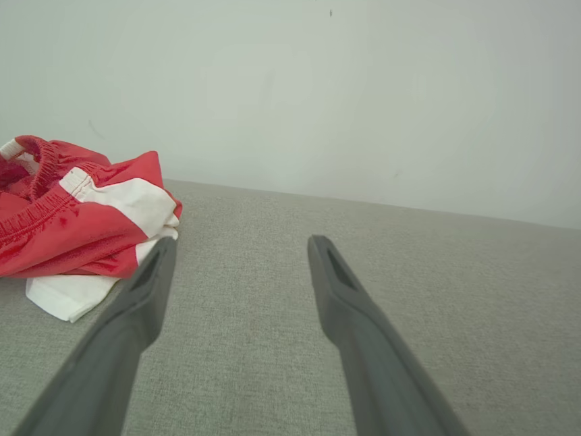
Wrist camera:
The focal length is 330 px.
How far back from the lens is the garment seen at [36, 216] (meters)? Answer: roughly 0.238m
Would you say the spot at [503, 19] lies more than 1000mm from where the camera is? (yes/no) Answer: no
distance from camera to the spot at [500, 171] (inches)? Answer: roughly 27.2in
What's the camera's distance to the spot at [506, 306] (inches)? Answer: roughly 13.1in
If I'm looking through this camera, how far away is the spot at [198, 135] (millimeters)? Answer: roughly 609mm
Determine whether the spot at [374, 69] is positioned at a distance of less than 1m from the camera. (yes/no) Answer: yes
